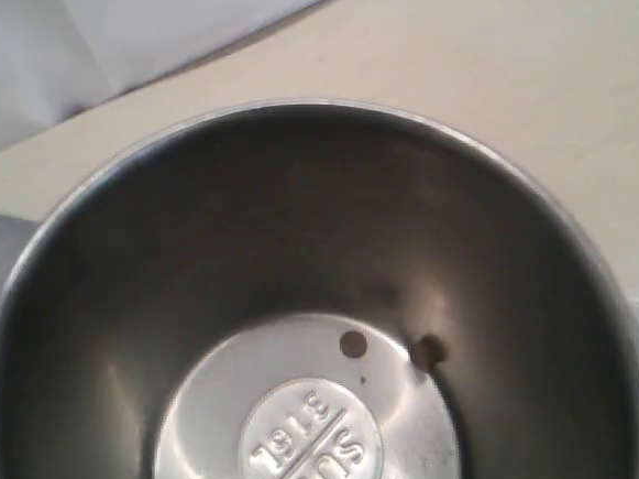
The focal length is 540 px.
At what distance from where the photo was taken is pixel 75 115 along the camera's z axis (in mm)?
312

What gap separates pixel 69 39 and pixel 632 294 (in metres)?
0.28

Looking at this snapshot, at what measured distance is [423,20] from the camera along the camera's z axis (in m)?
0.32

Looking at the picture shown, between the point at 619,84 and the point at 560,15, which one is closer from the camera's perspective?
the point at 619,84

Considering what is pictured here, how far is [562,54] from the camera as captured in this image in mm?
284

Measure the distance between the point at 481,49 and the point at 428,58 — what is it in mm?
29

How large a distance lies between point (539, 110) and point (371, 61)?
97 mm

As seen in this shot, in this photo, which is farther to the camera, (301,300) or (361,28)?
(361,28)

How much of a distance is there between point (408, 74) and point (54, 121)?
201mm

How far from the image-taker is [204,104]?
31.0 centimetres

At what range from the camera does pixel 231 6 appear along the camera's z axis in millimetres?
306

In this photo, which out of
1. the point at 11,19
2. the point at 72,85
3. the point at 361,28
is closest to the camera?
the point at 11,19

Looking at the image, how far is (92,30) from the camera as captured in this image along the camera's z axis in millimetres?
276

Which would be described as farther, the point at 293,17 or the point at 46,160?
the point at 293,17

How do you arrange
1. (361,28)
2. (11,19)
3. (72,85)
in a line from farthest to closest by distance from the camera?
(361,28) → (72,85) → (11,19)

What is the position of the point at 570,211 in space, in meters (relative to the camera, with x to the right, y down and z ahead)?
(0.108, -0.012, 0.235)

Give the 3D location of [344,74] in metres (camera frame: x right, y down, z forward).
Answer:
(0.014, -0.094, 0.307)

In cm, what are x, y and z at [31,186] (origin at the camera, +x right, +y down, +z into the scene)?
(-15.6, -2.9, 29.3)

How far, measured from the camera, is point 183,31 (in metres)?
0.30

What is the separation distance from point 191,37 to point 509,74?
177 millimetres

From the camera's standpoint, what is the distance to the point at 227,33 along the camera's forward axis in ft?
1.04

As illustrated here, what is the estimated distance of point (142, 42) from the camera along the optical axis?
0.29 m

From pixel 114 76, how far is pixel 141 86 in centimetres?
1.9
